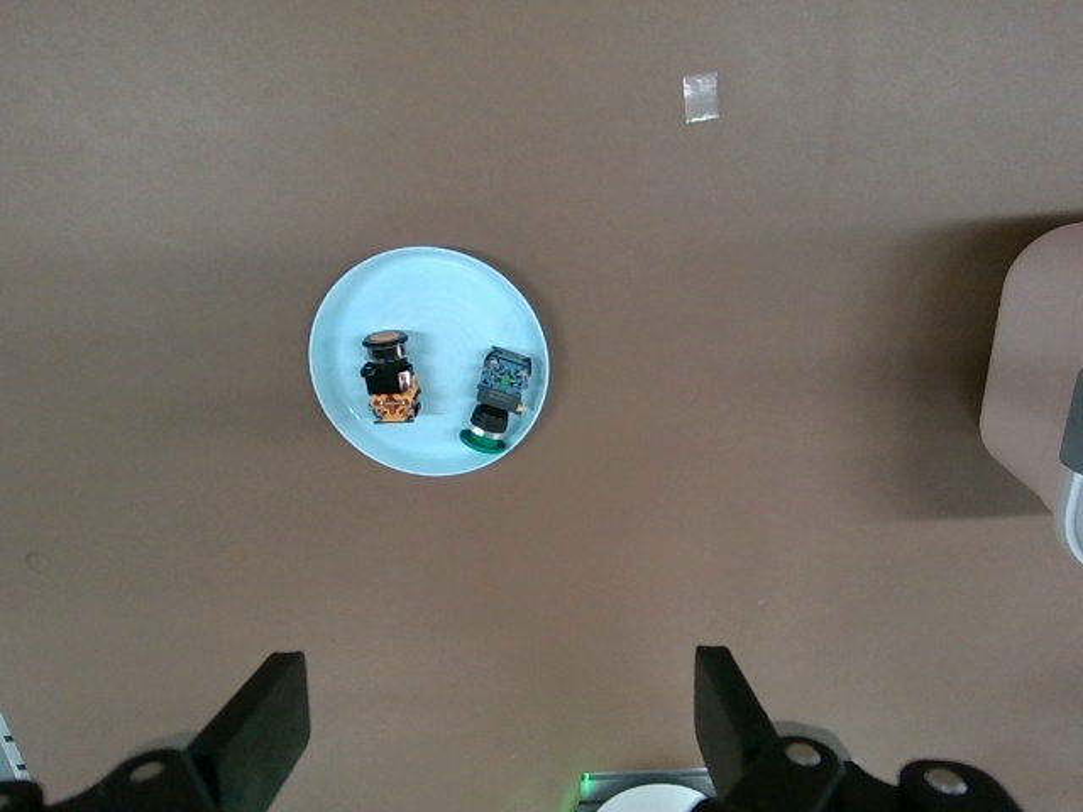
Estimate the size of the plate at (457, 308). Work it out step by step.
Actual size ≈ 18.4 cm
Edges: (310, 362), (547, 362)
Apparent size = 547 − 310 = 237 px
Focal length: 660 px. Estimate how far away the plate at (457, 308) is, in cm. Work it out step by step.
Distance from the camera = focal length × actual size ÷ apparent size = 660 × 18.4 ÷ 237 = 51.2 cm
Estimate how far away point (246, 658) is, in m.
0.628
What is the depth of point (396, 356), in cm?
48.9
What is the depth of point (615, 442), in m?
0.546
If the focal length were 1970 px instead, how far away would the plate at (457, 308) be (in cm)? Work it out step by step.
Distance from the camera = focal length × actual size ÷ apparent size = 1970 × 18.4 ÷ 237 = 152.9 cm
